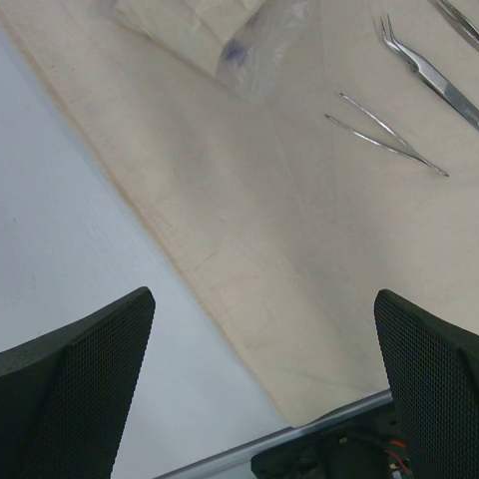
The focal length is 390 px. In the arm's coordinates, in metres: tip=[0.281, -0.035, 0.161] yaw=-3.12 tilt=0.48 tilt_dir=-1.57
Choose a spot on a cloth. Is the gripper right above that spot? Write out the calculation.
Cloth: pixel (284, 219)
Going straight down, the gripper lands at: (262, 195)
Offset right in the picture ≈ 0.017 m
Offset up in the picture ≈ -0.018 m
Picture right, in the arm's axes = (cos(yaw), sin(yaw)) = (cos(-3.12), sin(-3.12)) = (-1.000, -0.022)
Picture up, in the arm's axes = (-sin(yaw), cos(yaw)) = (0.022, -1.000)
Move = offset right * picture right + offset up * picture up = 0.017 * (-1.000, -0.022) + (-0.018) * (0.022, -1.000) = (-0.017, 0.018) m
New position = tip + move = (0.281, -0.035) + (-0.017, 0.018) = (0.264, -0.017) m
Length of the move = sqrt((-0.017)^2 + 0.018^2) = 0.025 m
Lined up (within 0.02 m)? 0.025 >= 0.02, so no
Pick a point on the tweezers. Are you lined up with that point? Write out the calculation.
Tweezers: pixel (411, 154)
Going straight down, the gripper lands at: (262, 195)
Offset right in the picture ≈ 0.107 m
Offset up in the picture ≈ 0.030 m
Picture right, in the arm's axes = (cos(yaw), sin(yaw)) = (cos(-3.12), sin(-3.12)) = (-1.000, -0.022)
Picture up, in the arm's axes = (-sin(yaw), cos(yaw)) = (0.022, -1.000)
Move = offset right * picture right + offset up * picture up = 0.107 * (-1.000, -0.022) + 0.030 * (0.022, -1.000) = (-0.106, -0.032) m
New position = tip + move = (0.281, -0.035) + (-0.106, -0.032) = (0.175, -0.067) m
Length of the move = sqrt((-0.106)^2 + (-0.032)^2) = 0.111 m
Lined up (within 0.02 m)? 0.111 >= 0.02, so no
